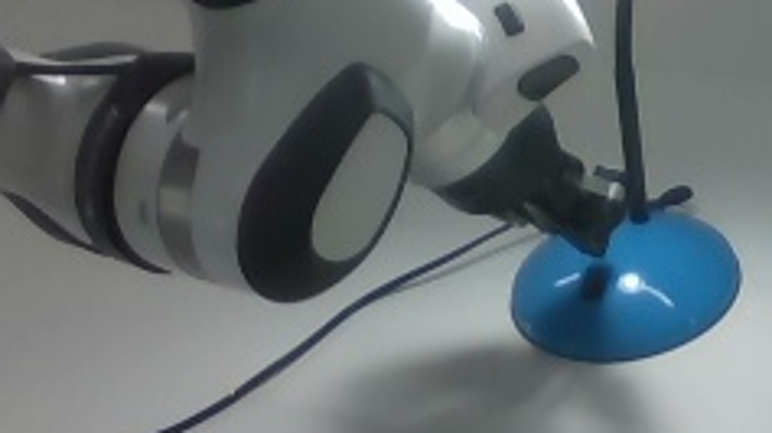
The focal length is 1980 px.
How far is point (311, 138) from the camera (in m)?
0.854
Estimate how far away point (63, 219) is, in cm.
90.6
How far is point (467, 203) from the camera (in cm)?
102.3
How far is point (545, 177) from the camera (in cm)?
103.1
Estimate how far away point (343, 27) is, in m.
0.864
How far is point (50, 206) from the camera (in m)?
0.899
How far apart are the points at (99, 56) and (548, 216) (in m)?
0.265
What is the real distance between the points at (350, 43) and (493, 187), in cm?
16.2
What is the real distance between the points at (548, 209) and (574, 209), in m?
0.039
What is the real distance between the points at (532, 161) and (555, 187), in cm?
3.0
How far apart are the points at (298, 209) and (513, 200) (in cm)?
19.2
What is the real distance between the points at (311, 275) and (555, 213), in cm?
23.0
